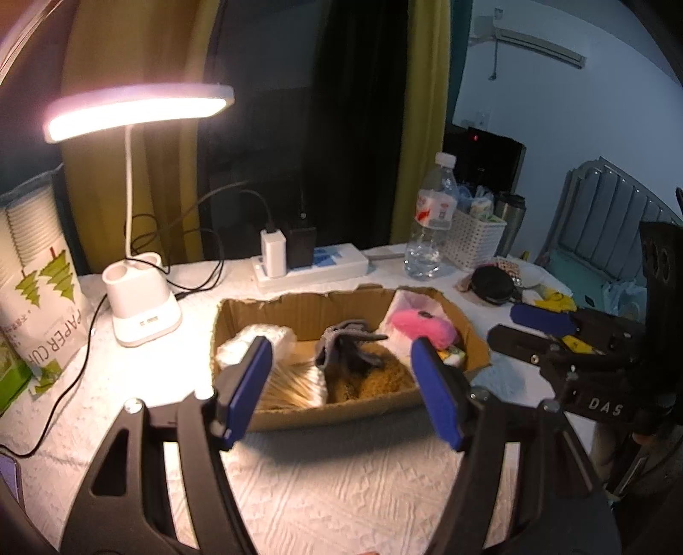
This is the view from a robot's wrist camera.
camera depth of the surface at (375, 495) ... 16.5 centimeters
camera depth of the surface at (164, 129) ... 35.4 centimeters
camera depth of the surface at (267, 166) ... 74.0 centimeters
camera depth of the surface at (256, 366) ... 9.7 centimeters
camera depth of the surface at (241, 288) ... 37.9 centimeters
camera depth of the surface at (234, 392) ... 7.6 centimeters
